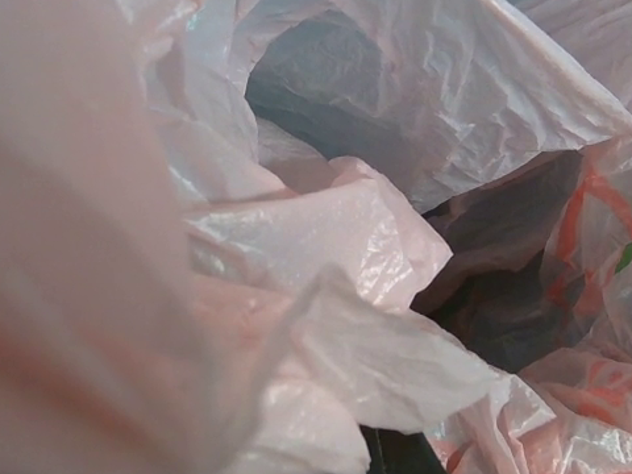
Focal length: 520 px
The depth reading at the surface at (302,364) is 7.6 centimeters.
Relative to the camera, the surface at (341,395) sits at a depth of 7.6 centimeters.
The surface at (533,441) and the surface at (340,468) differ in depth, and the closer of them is the surface at (340,468).
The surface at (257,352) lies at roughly 7.7 centimeters from the camera.
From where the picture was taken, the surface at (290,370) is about 7.6 centimeters away.
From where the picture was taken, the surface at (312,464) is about 6.2 centimeters away.
